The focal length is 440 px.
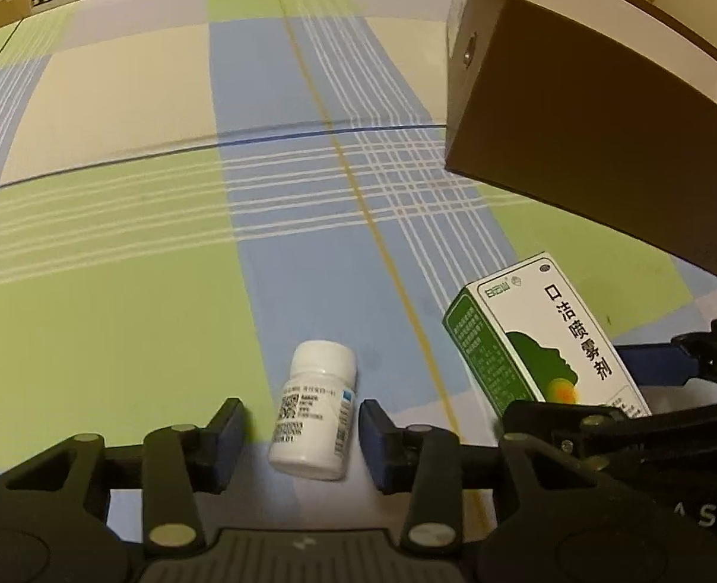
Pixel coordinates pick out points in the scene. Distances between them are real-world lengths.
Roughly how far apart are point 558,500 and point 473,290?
0.386ft

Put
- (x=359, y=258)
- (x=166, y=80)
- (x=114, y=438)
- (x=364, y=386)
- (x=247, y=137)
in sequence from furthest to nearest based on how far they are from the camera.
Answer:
(x=166, y=80)
(x=247, y=137)
(x=359, y=258)
(x=364, y=386)
(x=114, y=438)

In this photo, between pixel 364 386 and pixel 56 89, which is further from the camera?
pixel 56 89

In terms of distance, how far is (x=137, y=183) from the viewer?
0.22 m

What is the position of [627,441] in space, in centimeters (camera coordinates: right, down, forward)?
(7.9, 4.2, 10.5)

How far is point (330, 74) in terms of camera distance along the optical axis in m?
0.30

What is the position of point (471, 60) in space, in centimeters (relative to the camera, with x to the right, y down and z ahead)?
(7.0, -13.4, 23.0)

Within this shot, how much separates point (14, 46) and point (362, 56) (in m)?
0.34

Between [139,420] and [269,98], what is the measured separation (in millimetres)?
220

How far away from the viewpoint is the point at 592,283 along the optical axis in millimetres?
239

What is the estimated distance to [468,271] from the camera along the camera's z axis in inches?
8.89

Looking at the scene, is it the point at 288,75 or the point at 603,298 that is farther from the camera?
the point at 288,75

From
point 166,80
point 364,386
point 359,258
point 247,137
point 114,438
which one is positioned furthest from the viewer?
point 166,80

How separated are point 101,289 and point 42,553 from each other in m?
0.16

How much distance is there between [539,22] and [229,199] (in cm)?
18.4

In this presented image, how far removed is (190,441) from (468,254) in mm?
175

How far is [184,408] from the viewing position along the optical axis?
16.2 cm

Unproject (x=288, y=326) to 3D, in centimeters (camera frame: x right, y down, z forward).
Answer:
(-3.0, 1.5, 19.1)

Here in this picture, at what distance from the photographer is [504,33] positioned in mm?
182

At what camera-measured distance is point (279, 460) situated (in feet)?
0.46

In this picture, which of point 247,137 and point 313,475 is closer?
point 313,475

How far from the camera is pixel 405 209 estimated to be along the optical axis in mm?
241

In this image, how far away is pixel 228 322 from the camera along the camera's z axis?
7.35 inches
